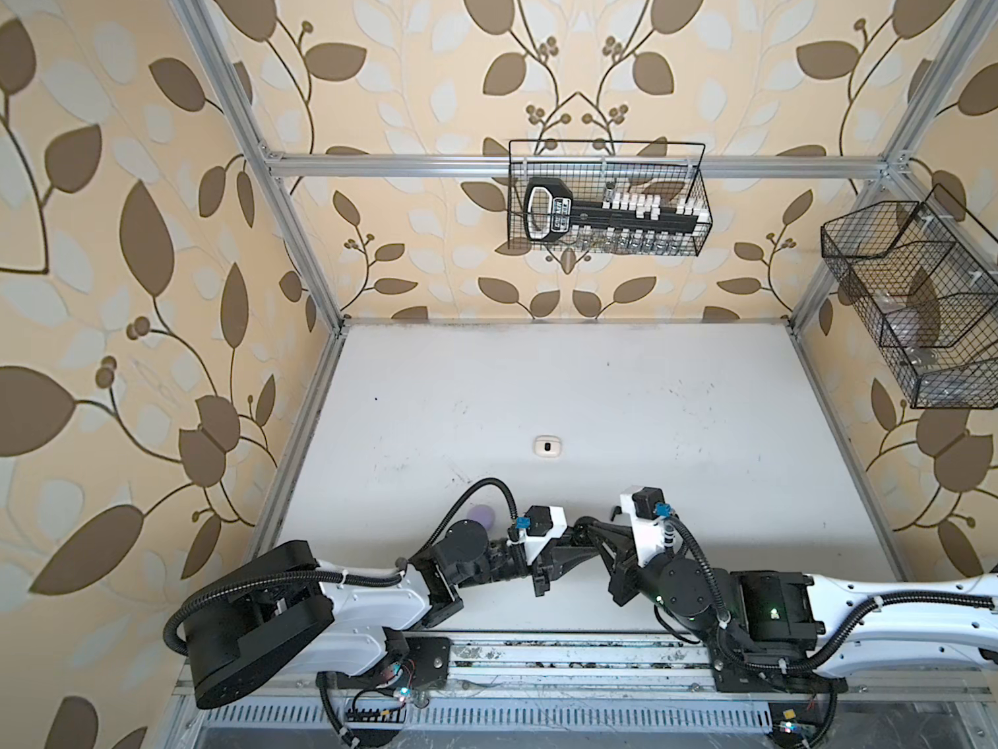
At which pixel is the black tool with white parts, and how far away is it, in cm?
(551, 214), 85.7 cm
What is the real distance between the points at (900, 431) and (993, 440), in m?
0.191
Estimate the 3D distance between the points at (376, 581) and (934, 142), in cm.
112.8
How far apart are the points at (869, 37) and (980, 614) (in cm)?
83.8
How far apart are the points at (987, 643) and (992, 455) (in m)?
0.400
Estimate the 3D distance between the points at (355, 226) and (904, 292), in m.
1.074
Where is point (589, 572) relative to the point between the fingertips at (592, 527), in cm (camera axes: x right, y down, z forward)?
-0.3, 6.8, 1.1
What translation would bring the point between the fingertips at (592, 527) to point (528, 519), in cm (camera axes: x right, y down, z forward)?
-9.0, -3.2, -6.9
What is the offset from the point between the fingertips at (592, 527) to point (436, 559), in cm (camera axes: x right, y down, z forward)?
-20.3, 1.3, -8.5
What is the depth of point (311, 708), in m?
0.721
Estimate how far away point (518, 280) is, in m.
1.167
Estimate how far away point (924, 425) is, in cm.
87.7
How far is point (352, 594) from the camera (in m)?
0.508
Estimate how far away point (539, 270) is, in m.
1.142
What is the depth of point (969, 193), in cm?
77.9
